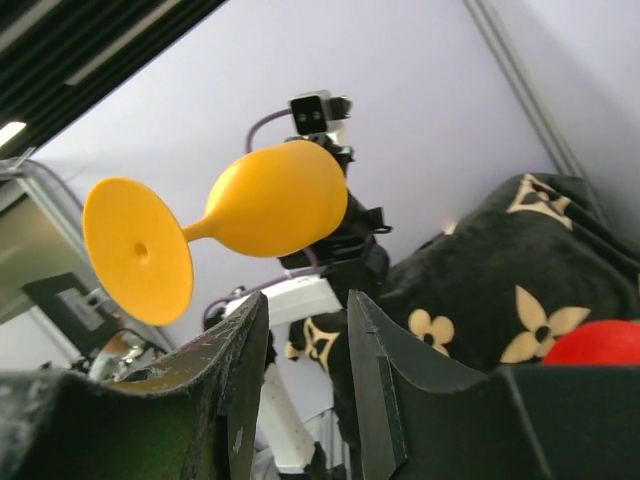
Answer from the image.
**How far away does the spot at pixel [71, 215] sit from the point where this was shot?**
92.5 centimetres

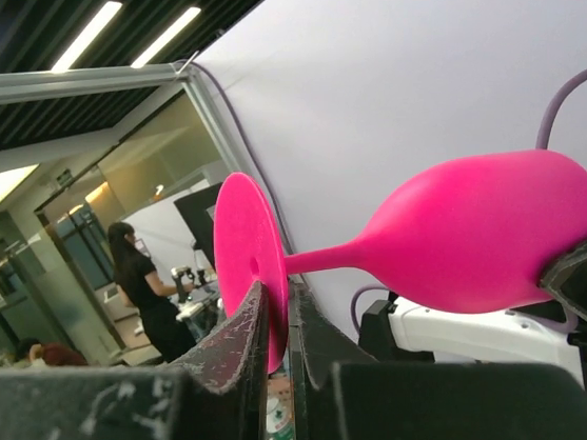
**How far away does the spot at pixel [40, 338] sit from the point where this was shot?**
491.1 centimetres

